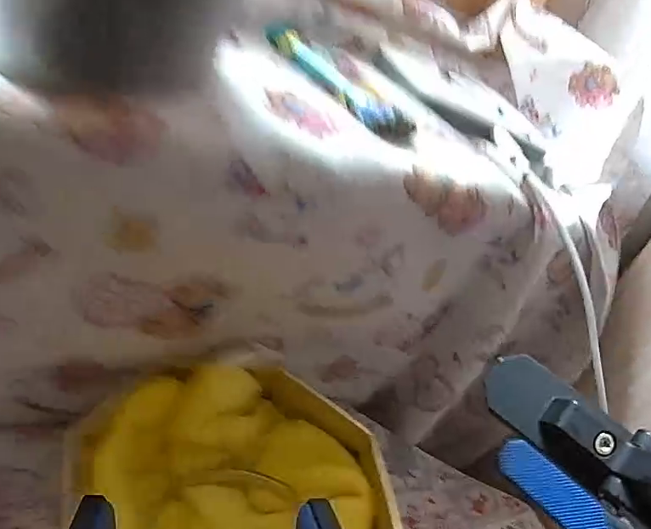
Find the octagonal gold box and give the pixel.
x=378, y=480
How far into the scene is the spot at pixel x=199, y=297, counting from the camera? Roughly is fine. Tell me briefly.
Looks like 18 centimeters.
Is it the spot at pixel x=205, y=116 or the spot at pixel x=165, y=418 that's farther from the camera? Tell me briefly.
Farther: the spot at pixel x=165, y=418
